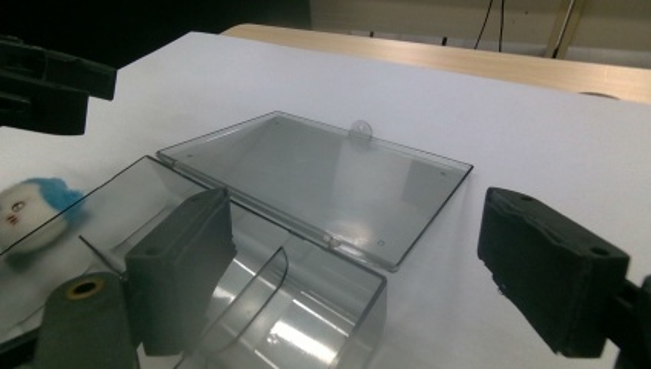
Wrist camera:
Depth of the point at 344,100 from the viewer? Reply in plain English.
From the lens, the point at 344,100 is about 32.0 cm away.
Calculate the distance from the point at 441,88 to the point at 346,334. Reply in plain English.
The point at 441,88 and the point at 346,334 are 23.8 cm apart.
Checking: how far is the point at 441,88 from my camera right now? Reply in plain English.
From the lens, the point at 441,88 is about 30.8 cm away.
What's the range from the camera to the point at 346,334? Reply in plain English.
The point at 346,334 has a depth from the camera of 16.3 cm.
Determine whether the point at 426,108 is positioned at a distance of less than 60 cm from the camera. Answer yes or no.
Yes
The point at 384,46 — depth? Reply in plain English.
Relative to the camera, the point at 384,46 sits at a depth of 44.1 cm.
